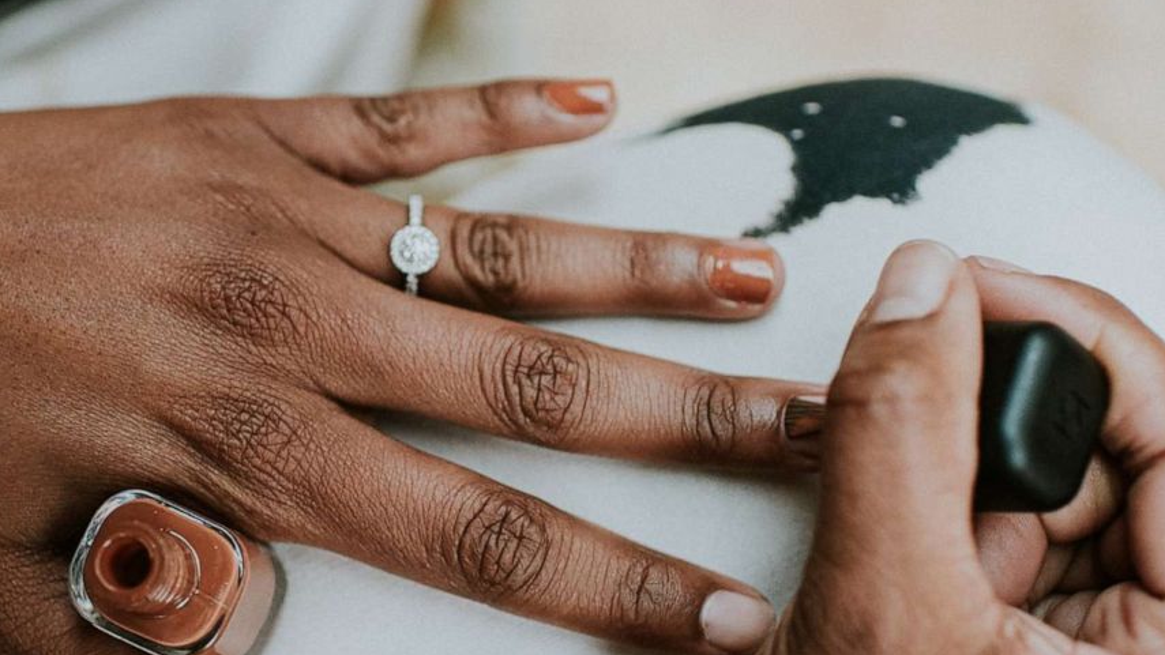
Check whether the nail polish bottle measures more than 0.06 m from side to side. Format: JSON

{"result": false}

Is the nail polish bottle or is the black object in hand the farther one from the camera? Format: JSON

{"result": "nail polish bottle"}

